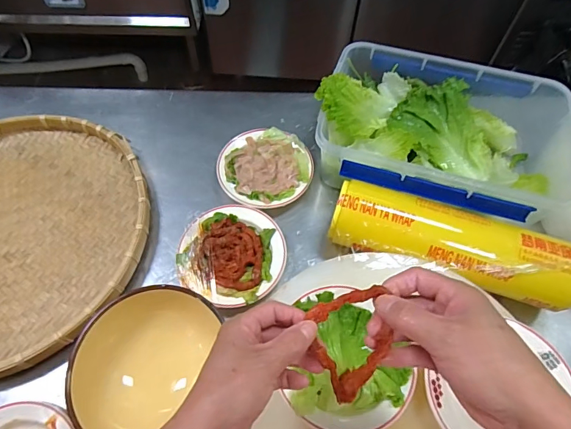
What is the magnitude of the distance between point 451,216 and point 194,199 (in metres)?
0.388

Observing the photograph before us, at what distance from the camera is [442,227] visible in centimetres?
54.8

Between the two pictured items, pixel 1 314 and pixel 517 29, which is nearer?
pixel 1 314

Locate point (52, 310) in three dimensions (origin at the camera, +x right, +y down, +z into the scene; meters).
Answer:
(-0.323, 0.132, 0.565)

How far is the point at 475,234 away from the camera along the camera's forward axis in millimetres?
543

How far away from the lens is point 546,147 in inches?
26.21

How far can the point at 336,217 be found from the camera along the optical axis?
55.6 cm

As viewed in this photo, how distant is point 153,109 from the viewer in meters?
0.739

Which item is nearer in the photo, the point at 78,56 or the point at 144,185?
the point at 144,185

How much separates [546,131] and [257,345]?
610 mm

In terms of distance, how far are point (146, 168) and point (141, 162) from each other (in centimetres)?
1.4

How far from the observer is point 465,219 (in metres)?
0.547

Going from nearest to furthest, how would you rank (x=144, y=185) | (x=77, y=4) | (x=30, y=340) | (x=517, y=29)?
1. (x=30, y=340)
2. (x=144, y=185)
3. (x=77, y=4)
4. (x=517, y=29)

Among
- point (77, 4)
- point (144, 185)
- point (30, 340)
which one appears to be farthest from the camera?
point (77, 4)

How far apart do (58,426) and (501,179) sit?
730 millimetres

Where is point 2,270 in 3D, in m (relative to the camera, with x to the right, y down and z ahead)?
(-0.413, 0.081, 0.590)

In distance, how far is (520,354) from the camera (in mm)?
265

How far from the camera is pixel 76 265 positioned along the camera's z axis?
600 mm

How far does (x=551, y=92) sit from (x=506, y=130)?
8.2cm

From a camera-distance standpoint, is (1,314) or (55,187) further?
(55,187)

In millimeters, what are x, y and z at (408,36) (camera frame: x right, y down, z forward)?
(553, -802, 1806)

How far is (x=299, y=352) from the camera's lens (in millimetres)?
331

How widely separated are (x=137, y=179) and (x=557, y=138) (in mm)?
654
